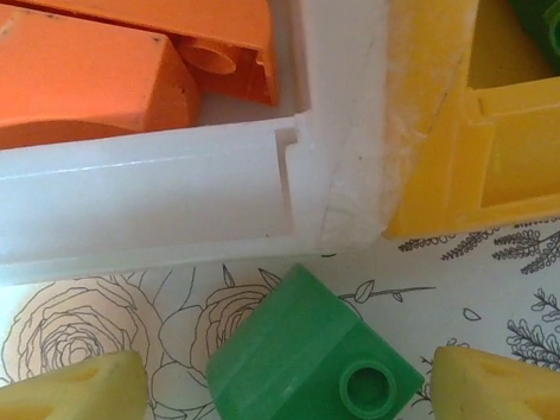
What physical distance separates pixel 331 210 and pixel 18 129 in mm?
60

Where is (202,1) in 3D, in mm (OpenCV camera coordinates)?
(-15, -39, 86)

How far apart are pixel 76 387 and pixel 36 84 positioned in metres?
0.06

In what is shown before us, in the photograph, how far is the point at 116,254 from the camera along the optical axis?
0.259ft

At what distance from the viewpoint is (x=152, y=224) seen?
7.5 cm

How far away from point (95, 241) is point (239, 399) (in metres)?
0.04

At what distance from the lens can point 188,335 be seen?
0.11 metres

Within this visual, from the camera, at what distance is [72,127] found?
8.5 cm

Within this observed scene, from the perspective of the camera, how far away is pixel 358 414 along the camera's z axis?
77 mm

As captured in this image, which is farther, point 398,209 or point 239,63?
point 239,63

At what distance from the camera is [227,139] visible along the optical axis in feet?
0.24

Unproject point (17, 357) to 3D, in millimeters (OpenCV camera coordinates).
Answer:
(-65, 36, 115)

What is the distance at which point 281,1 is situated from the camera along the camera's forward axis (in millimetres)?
114

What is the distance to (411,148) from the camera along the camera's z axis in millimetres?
62

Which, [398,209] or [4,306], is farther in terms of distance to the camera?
[4,306]

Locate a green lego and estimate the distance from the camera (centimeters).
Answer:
(309, 390), 8.1 centimeters
